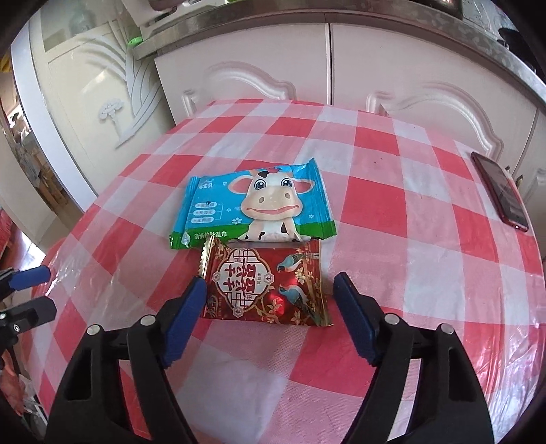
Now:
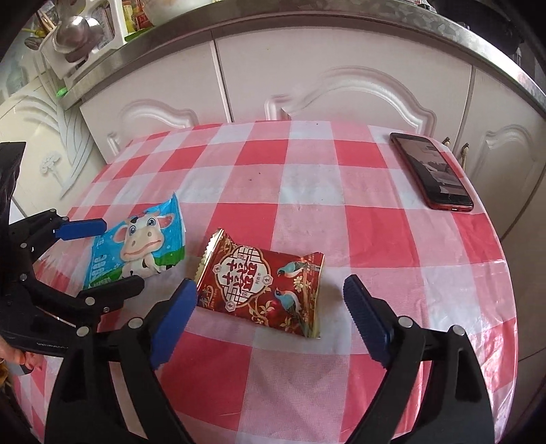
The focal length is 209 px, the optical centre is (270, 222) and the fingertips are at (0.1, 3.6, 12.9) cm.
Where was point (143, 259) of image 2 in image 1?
[282, 222]
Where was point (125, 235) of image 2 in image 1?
[249, 187]
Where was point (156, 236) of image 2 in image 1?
[293, 200]
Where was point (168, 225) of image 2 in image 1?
[305, 191]
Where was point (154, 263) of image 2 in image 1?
[295, 230]
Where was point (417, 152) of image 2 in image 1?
[492, 173]
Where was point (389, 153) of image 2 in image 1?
[473, 169]
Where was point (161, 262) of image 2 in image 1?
[302, 231]
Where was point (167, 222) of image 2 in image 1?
[304, 188]
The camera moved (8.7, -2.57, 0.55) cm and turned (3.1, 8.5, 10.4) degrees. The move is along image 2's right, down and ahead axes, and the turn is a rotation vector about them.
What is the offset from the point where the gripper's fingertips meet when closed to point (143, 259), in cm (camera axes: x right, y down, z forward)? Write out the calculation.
Match in image 1: (282, 222)
Lens distortion: too large to triangulate
Depth by eye ≈ 13.8 cm
Right of the camera ≈ -9.8 cm
Down from the camera ≈ 2.8 cm
Offset = (right, down, depth) - fingertips = (-9.8, 2.8, 13.8) - (0.1, 3.6, 12.9) = (-9.9, -0.8, 0.9) cm
Between the fingers? no
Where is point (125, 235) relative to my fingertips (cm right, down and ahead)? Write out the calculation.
Match in image 1: (249, 187)
Lens distortion: too large to triangulate
Depth by eye ≈ 15.3 cm
Right of the camera ≈ -12.8 cm
Down from the camera ≈ 1.1 cm
Offset = (right, down, depth) - fingertips = (-12.8, 1.1, 15.3) - (0.1, 3.6, 12.9) = (-12.9, -2.5, 2.4) cm
Between the fingers? no
